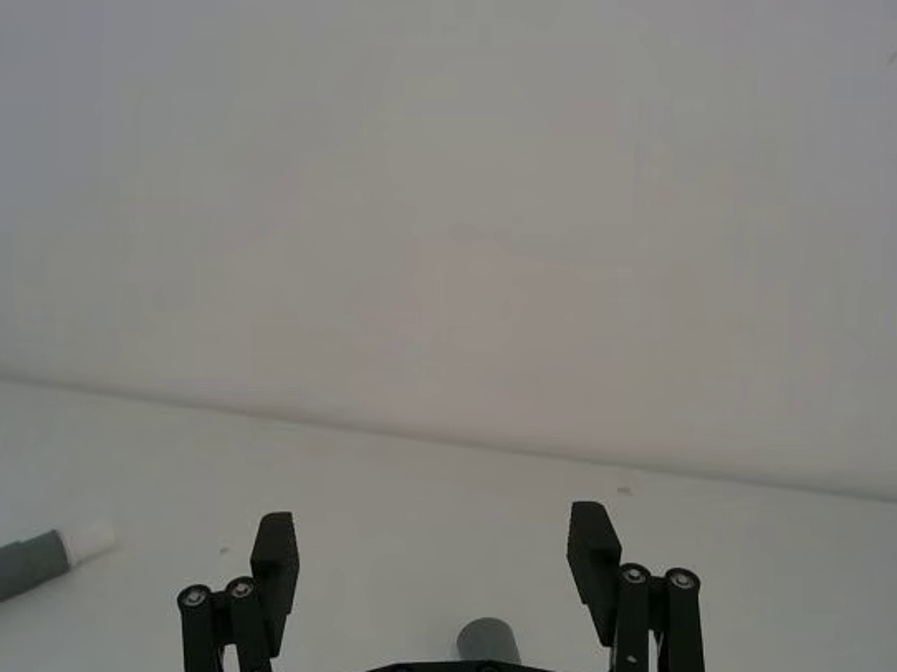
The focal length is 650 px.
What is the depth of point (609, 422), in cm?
48.8
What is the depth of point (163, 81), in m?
0.424
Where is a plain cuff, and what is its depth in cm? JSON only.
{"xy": [489, 641], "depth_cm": 29.5}
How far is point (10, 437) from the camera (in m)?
0.475
